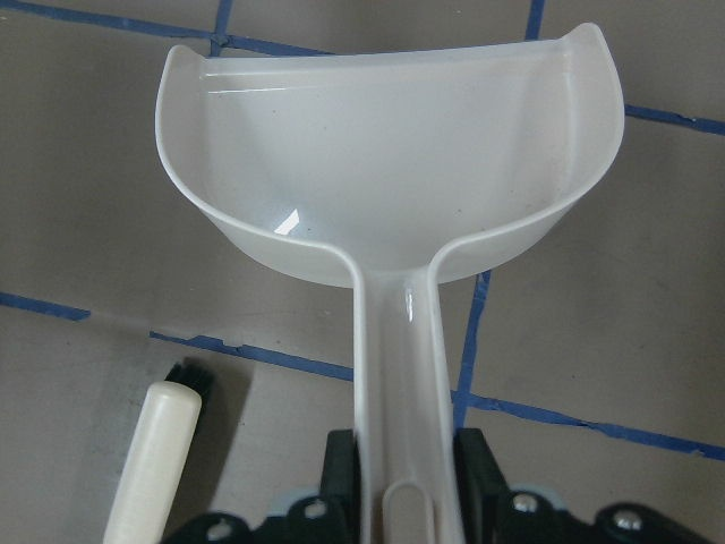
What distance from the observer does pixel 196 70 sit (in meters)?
0.272

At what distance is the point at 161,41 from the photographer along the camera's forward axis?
418 mm

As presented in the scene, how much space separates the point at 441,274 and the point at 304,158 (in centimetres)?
11.5

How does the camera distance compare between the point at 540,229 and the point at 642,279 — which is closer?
the point at 540,229

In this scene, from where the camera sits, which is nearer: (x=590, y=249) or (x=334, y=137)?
(x=334, y=137)

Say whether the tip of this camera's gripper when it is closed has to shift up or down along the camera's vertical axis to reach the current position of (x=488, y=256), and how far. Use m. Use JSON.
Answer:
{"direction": "up", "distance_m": 0.064}

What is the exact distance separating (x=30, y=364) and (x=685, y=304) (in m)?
0.499

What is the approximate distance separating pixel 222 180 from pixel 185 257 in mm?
162

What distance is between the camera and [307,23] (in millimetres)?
409

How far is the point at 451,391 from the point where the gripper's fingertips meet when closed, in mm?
239

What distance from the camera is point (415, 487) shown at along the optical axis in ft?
0.495

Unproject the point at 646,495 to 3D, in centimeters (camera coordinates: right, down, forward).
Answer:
(20.3, 16.2, 37.8)

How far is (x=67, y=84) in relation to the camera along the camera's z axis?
0.422 meters

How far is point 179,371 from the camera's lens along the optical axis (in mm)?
406

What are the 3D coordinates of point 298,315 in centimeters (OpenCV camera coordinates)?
(-5.1, 3.3, 40.1)

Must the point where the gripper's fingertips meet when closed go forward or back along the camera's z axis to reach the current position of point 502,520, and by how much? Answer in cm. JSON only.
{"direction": "back", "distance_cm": 5.2}

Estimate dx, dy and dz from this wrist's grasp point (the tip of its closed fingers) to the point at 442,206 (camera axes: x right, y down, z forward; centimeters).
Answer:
(2.8, -9.1, 10.8)

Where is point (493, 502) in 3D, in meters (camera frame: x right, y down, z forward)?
(0.029, 0.052, 0.118)

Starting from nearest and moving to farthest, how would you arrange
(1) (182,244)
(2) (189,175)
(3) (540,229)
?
(3) (540,229)
(2) (189,175)
(1) (182,244)

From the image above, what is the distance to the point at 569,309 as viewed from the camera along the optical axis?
1.263ft

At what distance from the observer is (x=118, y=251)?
41.3 centimetres

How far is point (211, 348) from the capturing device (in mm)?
405

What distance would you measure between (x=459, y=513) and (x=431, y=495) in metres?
0.011

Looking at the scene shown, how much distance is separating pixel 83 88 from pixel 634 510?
1.522 feet

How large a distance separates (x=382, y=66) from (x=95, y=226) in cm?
27.2

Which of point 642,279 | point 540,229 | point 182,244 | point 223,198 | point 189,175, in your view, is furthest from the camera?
point 182,244
